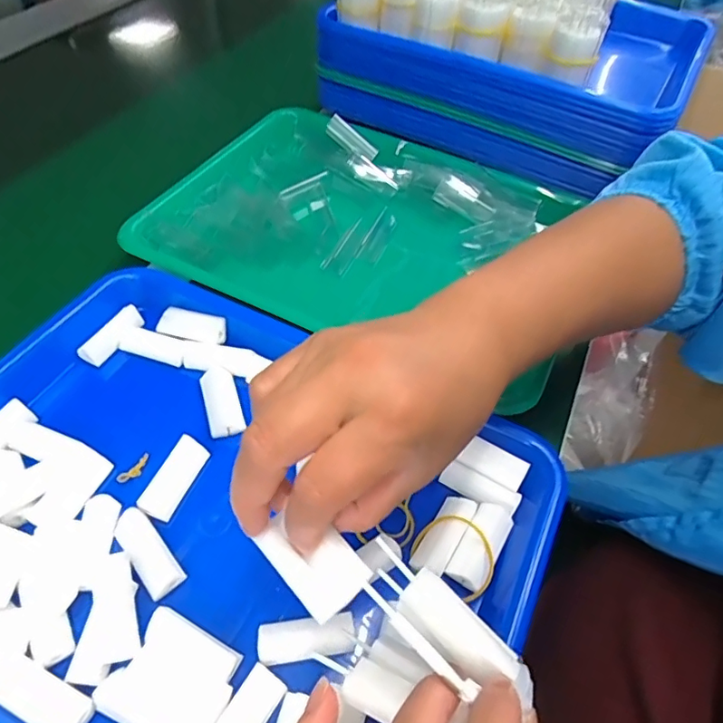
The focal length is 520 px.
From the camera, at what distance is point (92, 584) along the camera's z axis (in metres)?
0.259

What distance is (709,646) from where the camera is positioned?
0.231 m

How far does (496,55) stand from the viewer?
0.443 m

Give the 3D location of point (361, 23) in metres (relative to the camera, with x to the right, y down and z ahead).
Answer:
(0.000, -0.305, 0.467)

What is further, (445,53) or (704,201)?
(445,53)

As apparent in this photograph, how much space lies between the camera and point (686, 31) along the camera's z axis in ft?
1.669

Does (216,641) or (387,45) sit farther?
(387,45)

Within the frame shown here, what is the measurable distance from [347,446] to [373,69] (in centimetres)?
42.5

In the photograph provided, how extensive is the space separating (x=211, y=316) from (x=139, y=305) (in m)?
0.057

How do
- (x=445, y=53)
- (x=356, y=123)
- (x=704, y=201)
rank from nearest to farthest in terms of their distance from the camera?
1. (x=704, y=201)
2. (x=445, y=53)
3. (x=356, y=123)

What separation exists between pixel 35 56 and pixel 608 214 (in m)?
1.833

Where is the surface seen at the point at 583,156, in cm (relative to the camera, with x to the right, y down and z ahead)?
(18.5, -17.1, 43.1)

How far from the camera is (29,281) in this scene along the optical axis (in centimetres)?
137.1

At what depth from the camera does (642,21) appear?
514 mm

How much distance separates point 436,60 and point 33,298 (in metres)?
1.309

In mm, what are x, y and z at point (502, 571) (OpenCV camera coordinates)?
(76, 114, 281)

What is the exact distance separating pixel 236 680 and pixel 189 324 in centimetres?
21.6

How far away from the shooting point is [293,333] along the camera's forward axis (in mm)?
346

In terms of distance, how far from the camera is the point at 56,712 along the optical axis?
221 millimetres

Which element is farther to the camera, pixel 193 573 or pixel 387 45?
pixel 387 45

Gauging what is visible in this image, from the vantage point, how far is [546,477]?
0.293m

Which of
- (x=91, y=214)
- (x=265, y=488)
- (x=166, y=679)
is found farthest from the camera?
(x=91, y=214)
